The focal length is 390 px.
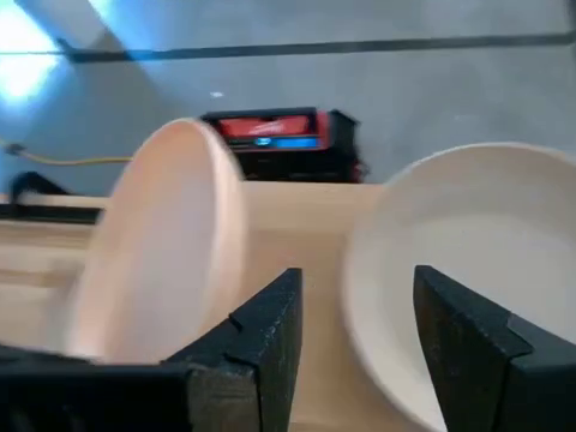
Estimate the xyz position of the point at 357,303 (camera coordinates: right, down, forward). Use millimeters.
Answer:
(49, 61, 268)

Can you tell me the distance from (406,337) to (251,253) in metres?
0.148

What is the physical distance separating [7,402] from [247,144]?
1177mm

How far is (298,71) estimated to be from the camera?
1870 mm

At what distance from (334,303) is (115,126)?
6.390 feet

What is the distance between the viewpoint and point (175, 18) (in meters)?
2.270

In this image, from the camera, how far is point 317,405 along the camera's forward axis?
0.908 feet

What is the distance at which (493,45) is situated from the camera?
1.691m

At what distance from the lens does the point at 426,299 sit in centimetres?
9.0

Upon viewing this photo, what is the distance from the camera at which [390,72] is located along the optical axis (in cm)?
174.3

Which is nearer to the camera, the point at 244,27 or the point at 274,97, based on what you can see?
the point at 274,97

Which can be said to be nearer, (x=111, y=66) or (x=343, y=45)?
(x=343, y=45)

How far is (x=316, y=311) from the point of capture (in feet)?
1.005

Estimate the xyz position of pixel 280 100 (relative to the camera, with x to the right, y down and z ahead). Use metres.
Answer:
(-0.032, -0.535, 1.807)

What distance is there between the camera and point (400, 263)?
0.935ft

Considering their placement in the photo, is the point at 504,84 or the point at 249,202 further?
the point at 504,84

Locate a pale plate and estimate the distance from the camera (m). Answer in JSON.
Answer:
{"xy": [508, 259], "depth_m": 0.275}

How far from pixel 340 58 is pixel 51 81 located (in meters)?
1.622
